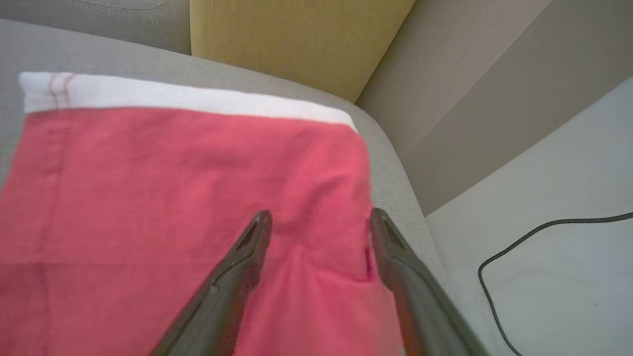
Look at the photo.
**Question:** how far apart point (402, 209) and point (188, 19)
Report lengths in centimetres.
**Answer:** About 47.1 centimetres apart.

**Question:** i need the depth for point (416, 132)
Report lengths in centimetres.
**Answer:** About 37.8 centimetres.

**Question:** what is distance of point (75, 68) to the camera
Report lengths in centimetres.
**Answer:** It's 20.8 centimetres away.

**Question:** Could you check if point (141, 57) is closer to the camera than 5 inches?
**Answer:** no

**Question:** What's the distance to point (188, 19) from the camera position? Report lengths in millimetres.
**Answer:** It's roughly 409 millimetres from the lens.

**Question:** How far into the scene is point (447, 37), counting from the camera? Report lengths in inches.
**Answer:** The depth is 13.0 inches.

